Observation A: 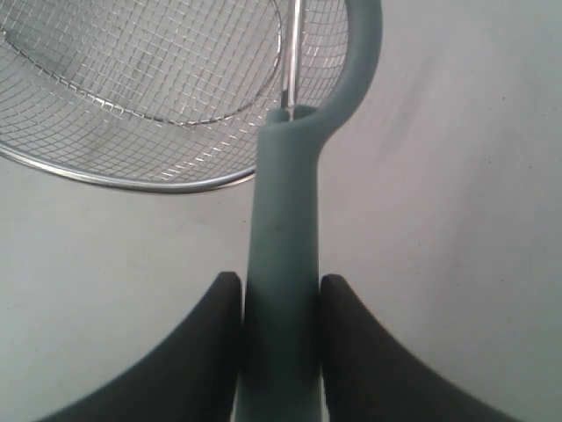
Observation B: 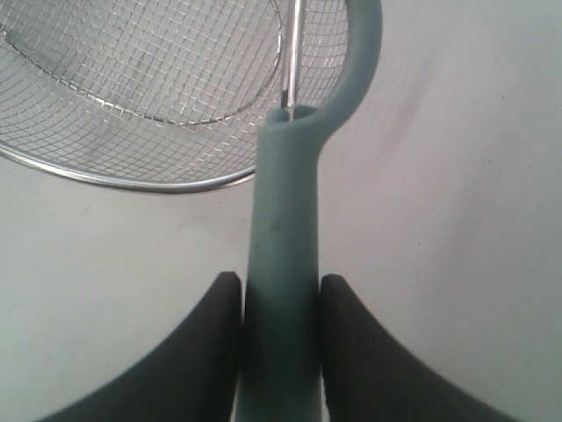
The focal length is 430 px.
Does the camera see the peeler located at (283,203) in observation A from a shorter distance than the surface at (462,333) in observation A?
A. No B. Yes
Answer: B
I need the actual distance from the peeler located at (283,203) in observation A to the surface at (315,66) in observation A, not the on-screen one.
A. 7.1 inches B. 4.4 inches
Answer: A
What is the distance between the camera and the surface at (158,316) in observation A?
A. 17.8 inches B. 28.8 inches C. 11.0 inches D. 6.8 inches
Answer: C
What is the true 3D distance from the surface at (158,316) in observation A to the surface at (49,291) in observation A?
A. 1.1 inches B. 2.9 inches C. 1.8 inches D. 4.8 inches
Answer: B
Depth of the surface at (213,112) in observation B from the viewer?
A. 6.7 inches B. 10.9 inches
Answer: B
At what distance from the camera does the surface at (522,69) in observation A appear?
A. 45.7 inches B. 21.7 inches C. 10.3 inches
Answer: C
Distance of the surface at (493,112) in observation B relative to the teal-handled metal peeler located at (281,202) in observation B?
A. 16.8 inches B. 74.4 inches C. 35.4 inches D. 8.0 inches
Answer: D
